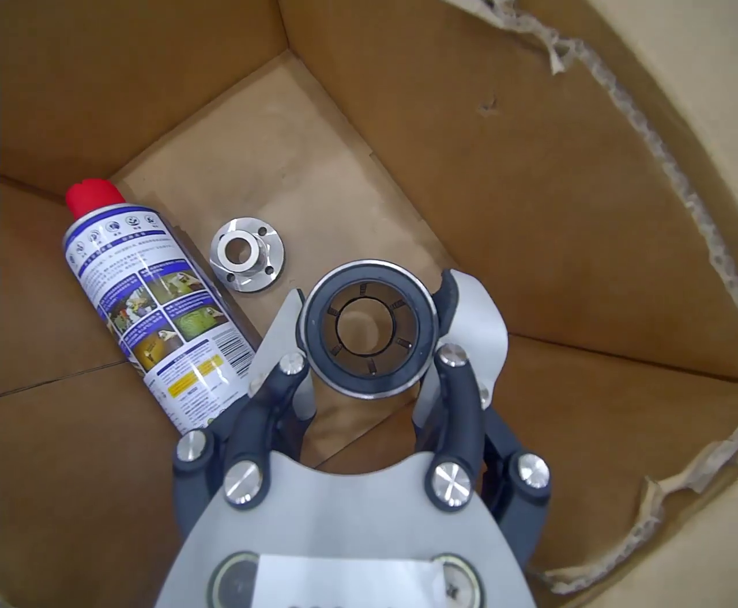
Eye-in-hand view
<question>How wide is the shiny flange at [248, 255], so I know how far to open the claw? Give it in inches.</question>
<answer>2.2</answer>
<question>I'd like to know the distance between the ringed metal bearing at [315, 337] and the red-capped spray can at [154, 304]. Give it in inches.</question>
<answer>4.3</answer>
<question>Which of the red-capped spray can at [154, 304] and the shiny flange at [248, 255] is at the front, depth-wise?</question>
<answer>red-capped spray can</answer>
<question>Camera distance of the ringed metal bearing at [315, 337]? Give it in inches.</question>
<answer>3.9</answer>
